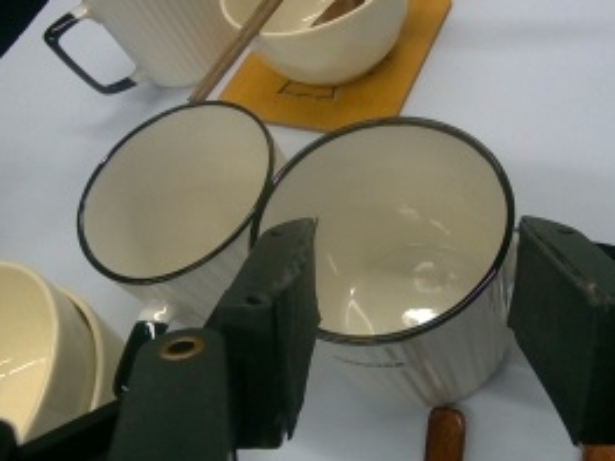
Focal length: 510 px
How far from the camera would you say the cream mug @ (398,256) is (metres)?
0.253 m.
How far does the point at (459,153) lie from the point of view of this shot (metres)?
0.177 m.
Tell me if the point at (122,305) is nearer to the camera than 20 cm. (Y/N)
N.
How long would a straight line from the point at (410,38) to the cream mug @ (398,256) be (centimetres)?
17.3 cm.
